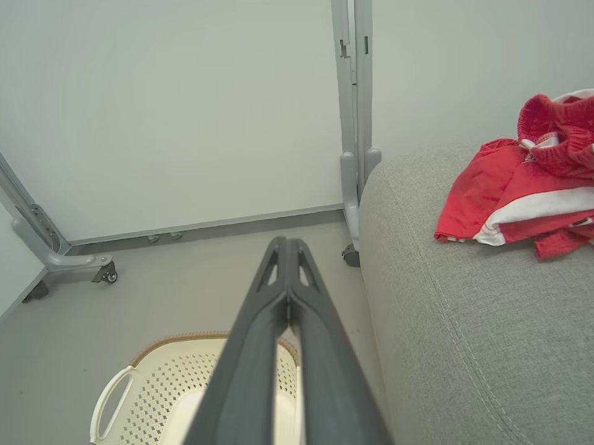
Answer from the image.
Quick one: depth of point column 43, row 328?
[A] 18 centimeters
[B] 79 centimeters
[C] 9 centimeters
[D] 38 centimeters
B

So how far away from us is point column 94, row 369 in this picture?
[A] 45 centimeters
[B] 98 centimeters
[C] 67 centimeters
[D] 31 centimeters
C

What is the direct line distance between point column 492, row 327 and point column 579, row 50?
[A] 144 centimeters
[B] 81 centimeters
B

Which is the more distant of point column 579, row 50 and point column 445, row 367?
[A] point column 579, row 50
[B] point column 445, row 367
A

Is it point column 280, row 68 or point column 492, row 327 that's farther from the camera?
[A] point column 492, row 327
[B] point column 280, row 68
B

